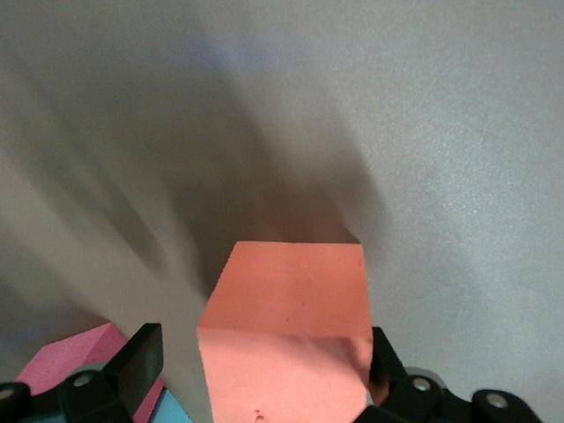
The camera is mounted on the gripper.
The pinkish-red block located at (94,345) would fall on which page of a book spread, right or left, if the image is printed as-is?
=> left
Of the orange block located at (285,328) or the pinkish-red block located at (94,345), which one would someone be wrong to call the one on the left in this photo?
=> the orange block
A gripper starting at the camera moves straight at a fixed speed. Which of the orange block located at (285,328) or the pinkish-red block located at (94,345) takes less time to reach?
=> the orange block
